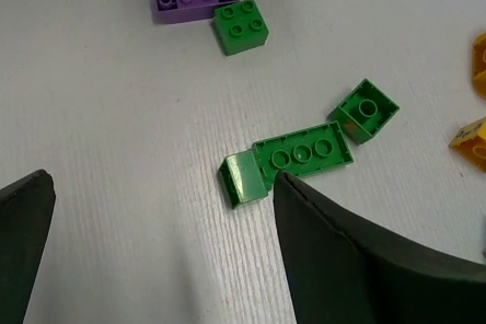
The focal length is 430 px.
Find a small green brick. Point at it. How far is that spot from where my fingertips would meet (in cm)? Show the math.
Where the fingertips would meet: at (162, 182), depth ≈ 14.9 cm
Small green brick: at (240, 26), depth ≈ 31.2 cm
Forward = object depth - fingertip depth = 31.2 - 14.9 = 16.3 cm
Right of the fingertips ≈ 4.9 cm
Down from the fingertips ≈ -9.5 cm
Straight-line distance = √(forward² + right² + down²) = √(16.3² + 4.9² + (-9.5)²) = 19.5 cm
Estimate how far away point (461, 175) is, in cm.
30.7
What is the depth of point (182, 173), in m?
0.303
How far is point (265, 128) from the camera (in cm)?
31.4
